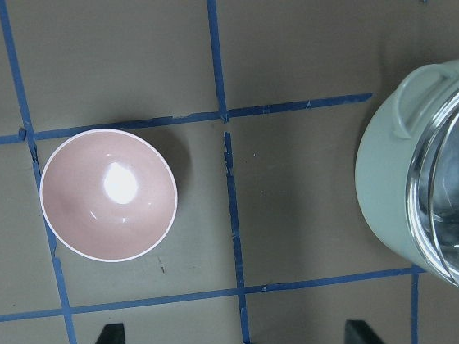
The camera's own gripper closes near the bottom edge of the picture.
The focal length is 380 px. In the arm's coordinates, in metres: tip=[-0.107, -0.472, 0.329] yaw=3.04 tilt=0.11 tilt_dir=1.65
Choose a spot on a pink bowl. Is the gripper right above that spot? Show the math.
Pink bowl: pixel (108, 188)
Spot straight below the gripper: (207, 187)
Gap right in the image ≈ -0.124 m
Gap up in the image ≈ 0.001 m
Image right, in the arm's axes = (cos(yaw), sin(yaw)) = (cos(3.04), sin(3.04)) = (-0.995, 0.101)
Image up, in the arm's axes = (-sin(yaw), cos(yaw)) = (-0.101, -0.995)
Move = gap right · image right + gap up · image up = -0.124 · (-0.995, 0.101) + 0.001 · (-0.101, -0.995) = (0.123, -0.014) m
Goal = tip + move = (-0.107, -0.472) + (0.123, -0.014) = (0.016, -0.486) m
Distance to move = √(0.123² + (-0.014)²) = 0.124 m
Lined up (within 0.02 m)? 0.124 ≥ 0.02, so no
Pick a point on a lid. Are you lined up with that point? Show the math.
Lid: pixel (433, 149)
Spot straight below the gripper: (207, 187)
Gap right in the image ≈ 0.204 m
Gap up in the image ≈ 0.059 m
Image right, in the arm's axes = (cos(yaw), sin(yaw)) = (cos(3.04), sin(3.04)) = (-0.995, 0.101)
Image up, in the arm's axes = (-sin(yaw), cos(yaw)) = (-0.101, -0.995)
Move = gap right · image right + gap up · image up = 0.204 · (-0.995, 0.101) + 0.059 · (-0.101, -0.995) = (-0.209, -0.038) m
Goal = tip + move = (-0.107, -0.472) + (-0.209, -0.038) = (-0.316, -0.510) m
Distance to move = √((-0.209)² + (-0.038)²) = 0.212 m
Lined up (within 0.02 m)? 0.212 ≥ 0.02, so no
